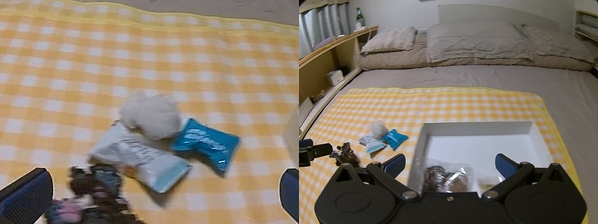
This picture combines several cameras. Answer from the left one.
The white fluffy ball seen at column 150, row 115 — how wide is it in reality?
Answer: ~4.9 cm
Compute the real length of the white fluffy ball seen at column 150, row 115.
Answer: ~7.2 cm
checking depth order, the pale packet seen at column 140, row 160 or the yellow checked cloth seen at column 29, row 77 nearer the camera?
Answer: the pale packet
